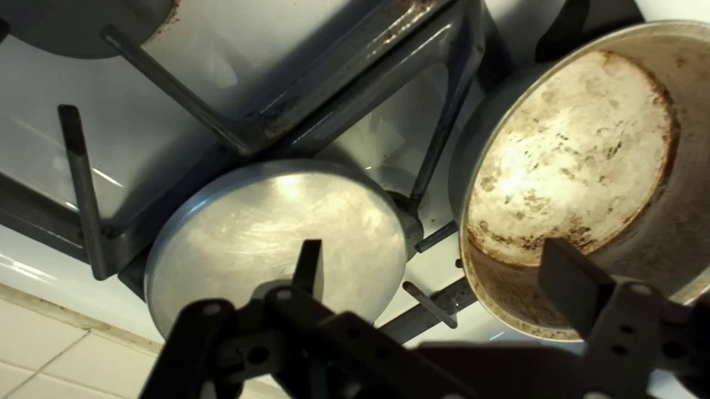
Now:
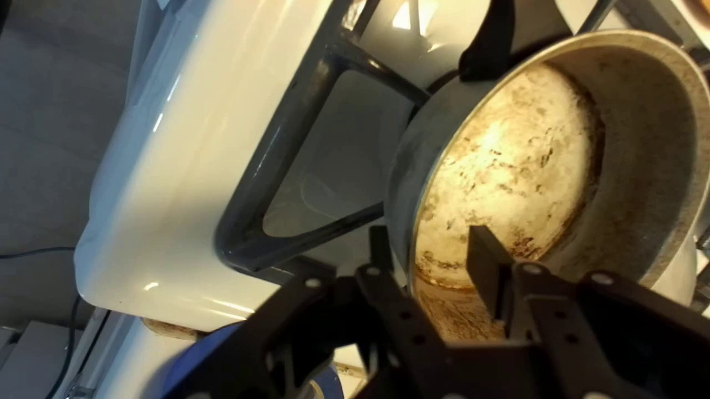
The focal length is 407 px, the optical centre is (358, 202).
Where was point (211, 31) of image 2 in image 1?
out of view
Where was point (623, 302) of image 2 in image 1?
on the gripper
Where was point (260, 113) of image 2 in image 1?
out of view
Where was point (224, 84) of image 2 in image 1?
out of view
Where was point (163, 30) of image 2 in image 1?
out of view
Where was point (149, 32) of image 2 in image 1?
out of view
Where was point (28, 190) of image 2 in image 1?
out of view
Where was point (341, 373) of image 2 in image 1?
out of view
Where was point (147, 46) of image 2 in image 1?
out of view
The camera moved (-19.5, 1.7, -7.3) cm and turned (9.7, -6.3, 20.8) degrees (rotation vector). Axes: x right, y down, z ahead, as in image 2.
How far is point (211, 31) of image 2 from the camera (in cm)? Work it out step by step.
In image 1: out of view, so can't triangulate
Estimated depth ≈ 17.5 cm
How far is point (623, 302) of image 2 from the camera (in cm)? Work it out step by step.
In image 1: it moves with the camera, so can't triangulate
Estimated depth ≈ 10.9 cm
